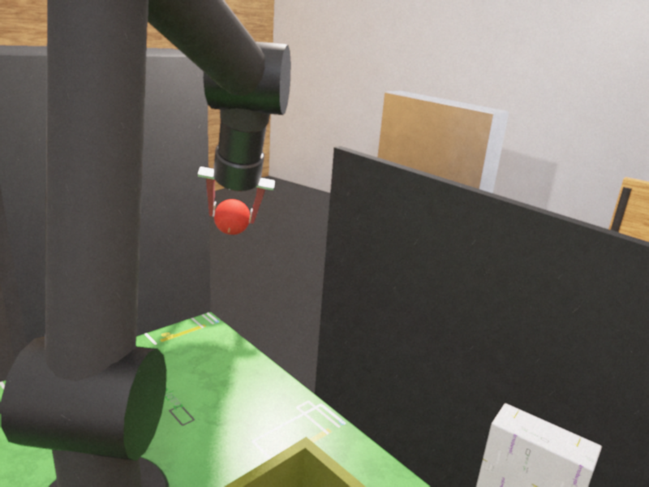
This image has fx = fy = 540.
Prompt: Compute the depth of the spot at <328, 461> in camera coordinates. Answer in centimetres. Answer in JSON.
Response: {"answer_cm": 57.9}

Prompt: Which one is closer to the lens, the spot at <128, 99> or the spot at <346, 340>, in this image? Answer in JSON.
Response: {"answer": "spot at <128, 99>"}

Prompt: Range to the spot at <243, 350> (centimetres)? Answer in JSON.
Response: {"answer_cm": 88.5}

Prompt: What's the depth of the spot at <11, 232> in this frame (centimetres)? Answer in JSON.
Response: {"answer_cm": 115.6}

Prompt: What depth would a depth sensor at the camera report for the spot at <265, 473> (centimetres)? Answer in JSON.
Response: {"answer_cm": 56.0}

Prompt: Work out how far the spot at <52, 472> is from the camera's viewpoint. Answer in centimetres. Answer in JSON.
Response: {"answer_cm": 63.2}

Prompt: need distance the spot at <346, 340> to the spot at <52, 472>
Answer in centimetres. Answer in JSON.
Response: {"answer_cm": 65.6}

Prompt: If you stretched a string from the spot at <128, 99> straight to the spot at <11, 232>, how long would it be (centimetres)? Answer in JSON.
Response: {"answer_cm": 87.6}

